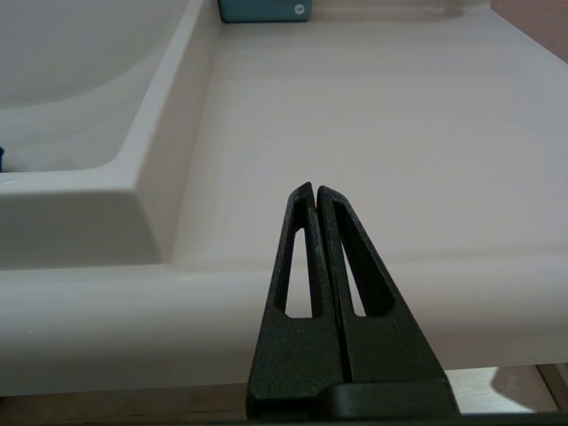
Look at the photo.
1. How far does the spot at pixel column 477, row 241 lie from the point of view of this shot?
~0.223 m
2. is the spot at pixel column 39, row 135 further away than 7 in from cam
yes
